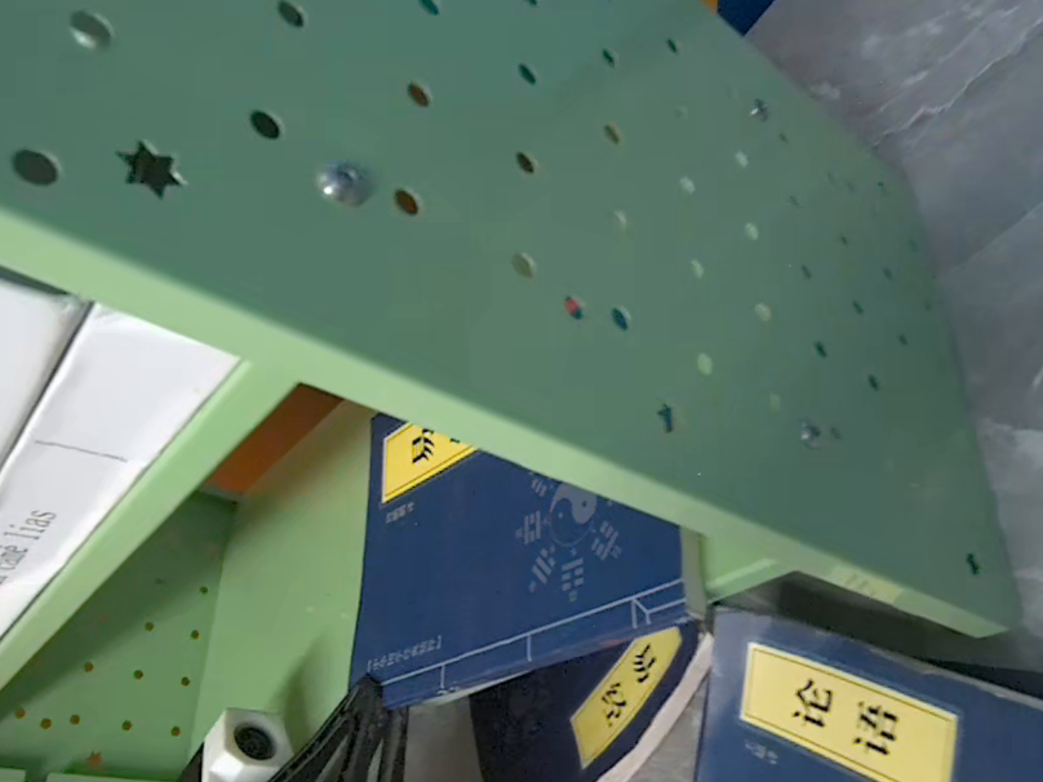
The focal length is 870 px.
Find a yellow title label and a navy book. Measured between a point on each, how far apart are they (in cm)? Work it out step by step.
Yellow title label: pixel (855, 721), depth ≈ 32.8 cm
Navy book: pixel (510, 571), depth ≈ 31.9 cm
Gap in the image plane ≈ 14.0 cm
Depth gap = 32.8 - 31.9 = 0.9 cm
Distance = sqrt(gap in the image plane^2 + depth gap^2) = sqrt(14.0^2 + 0.9^2) = 14.0 cm
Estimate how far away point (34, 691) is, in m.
0.53
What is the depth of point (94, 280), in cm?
13.5
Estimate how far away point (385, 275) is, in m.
0.17
